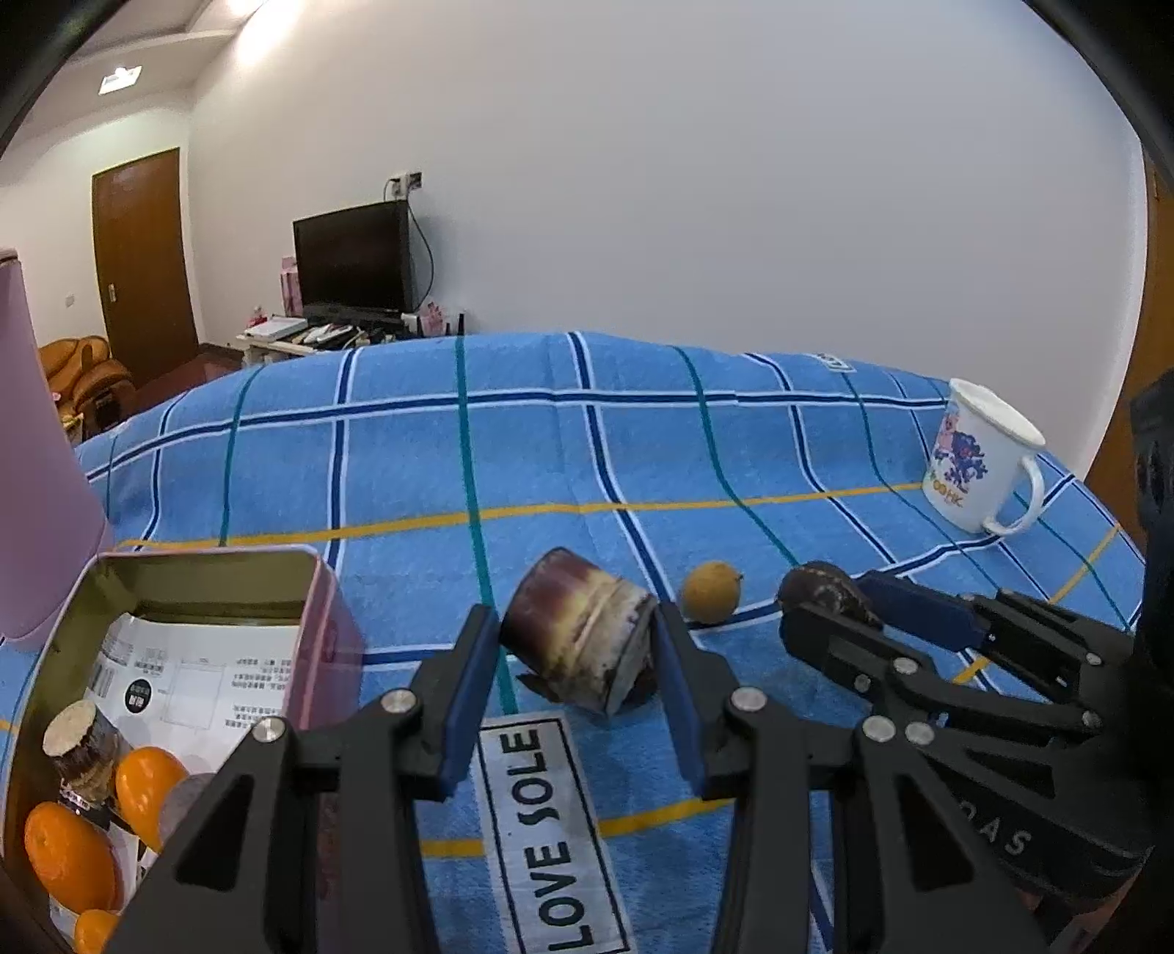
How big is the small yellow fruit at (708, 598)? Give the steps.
True span: about 2.8 cm
Opposite edges: (701, 622), (721, 561)
Span in pixels = sqrt((721 - 701)^2 + (622 - 561)^2) = 64 px
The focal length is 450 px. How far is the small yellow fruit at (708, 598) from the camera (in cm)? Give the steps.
Distance from the camera = focal length * true span / span in pixels = 450 * 2.8 / 64 = 19.7 cm
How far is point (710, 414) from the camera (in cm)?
28.4
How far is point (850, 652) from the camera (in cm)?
10.3
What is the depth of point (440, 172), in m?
1.22
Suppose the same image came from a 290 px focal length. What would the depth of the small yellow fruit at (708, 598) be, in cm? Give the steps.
Distance from the camera = focal length * true span / span in pixels = 290 * 2.8 / 64 = 12.7 cm
